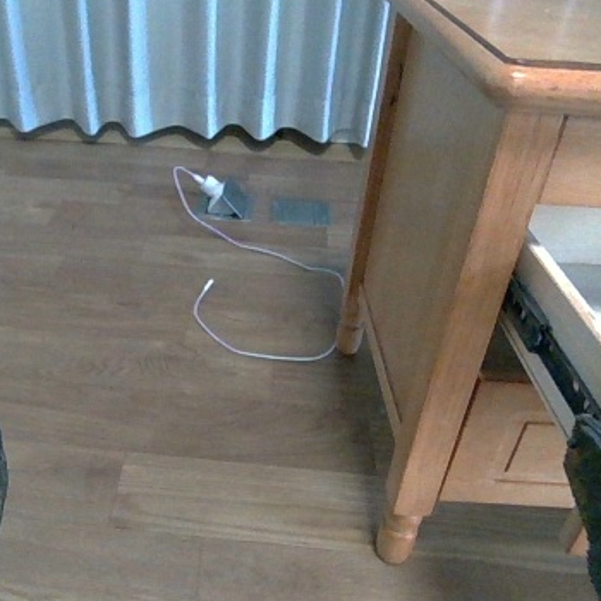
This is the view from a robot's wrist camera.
the nightstand near (466, 201) lateral displacement from the gripper axis = 17.5 cm to the right
end effector approach offset of the nightstand near (466, 201) = 38.1 cm
